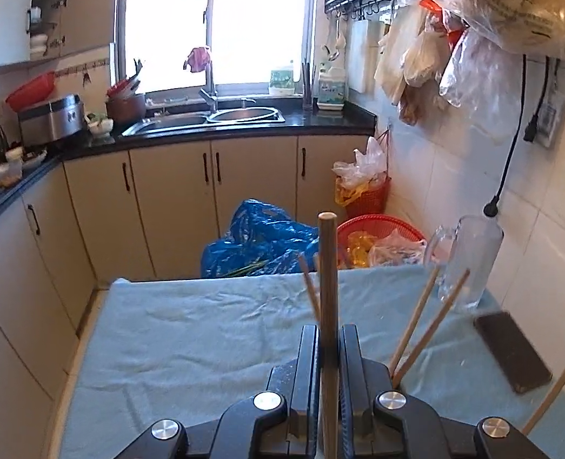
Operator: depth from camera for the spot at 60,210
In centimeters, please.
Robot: It's about 125.6 cm away.
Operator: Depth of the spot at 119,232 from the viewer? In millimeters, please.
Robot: 1476 mm.
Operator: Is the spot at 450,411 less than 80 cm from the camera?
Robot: yep
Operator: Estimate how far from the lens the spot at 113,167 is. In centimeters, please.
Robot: I'd say 132.1 cm.
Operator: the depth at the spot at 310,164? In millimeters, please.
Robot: Somewhere near 1435 mm.
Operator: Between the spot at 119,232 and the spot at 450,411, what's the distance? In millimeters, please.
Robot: The distance is about 1536 mm.
